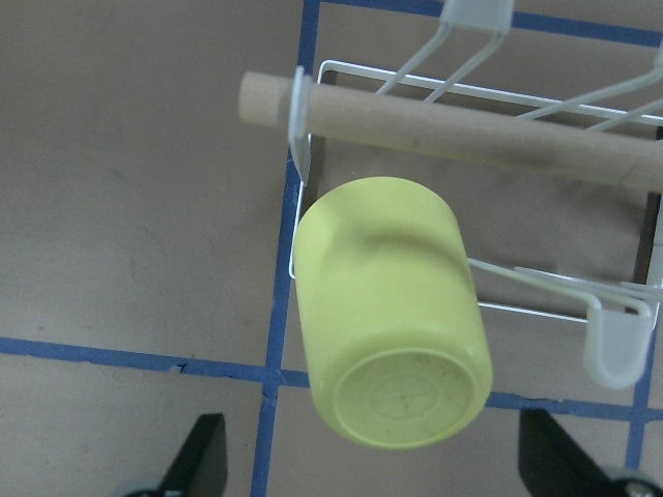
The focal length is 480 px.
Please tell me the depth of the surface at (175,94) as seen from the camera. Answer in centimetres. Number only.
29.4
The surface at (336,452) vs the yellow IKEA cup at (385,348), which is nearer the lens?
yellow IKEA cup at (385,348)
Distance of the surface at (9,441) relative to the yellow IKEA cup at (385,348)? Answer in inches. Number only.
11.3
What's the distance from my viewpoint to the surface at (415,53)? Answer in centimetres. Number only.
29.6
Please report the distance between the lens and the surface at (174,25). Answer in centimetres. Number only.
29.2
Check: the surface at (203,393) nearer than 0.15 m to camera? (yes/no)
no
